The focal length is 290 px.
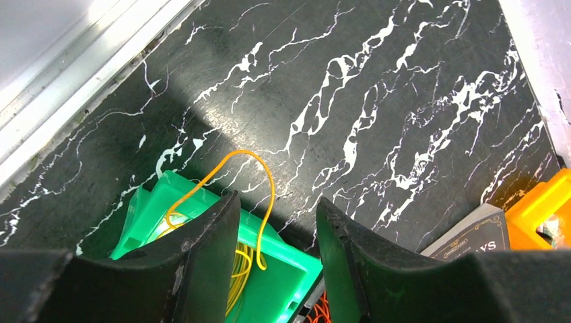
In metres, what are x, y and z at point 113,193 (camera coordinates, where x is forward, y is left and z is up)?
(0.211, 0.122, -0.021)

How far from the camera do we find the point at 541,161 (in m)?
0.403

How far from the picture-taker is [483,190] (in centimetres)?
36.9

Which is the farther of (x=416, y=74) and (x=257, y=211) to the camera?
(x=416, y=74)

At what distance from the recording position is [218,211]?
112mm

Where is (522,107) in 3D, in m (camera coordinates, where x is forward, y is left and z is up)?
(0.361, -0.305, 0.072)

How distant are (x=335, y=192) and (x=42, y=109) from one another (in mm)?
238

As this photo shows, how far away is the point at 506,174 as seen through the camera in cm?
38.0

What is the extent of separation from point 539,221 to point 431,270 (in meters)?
0.436

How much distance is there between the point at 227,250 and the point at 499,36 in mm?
376

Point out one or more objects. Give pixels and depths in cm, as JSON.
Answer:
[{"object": "green bin", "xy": [289, 266], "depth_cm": 20.3}]

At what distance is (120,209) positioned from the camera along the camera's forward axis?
0.708 feet

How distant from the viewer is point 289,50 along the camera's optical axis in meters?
0.235

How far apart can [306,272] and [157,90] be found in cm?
16.3

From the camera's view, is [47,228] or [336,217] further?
[47,228]

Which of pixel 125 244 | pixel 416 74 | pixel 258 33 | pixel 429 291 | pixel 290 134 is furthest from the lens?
pixel 416 74

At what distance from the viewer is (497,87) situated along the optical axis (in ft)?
1.100

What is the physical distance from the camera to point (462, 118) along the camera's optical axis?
1.065 feet
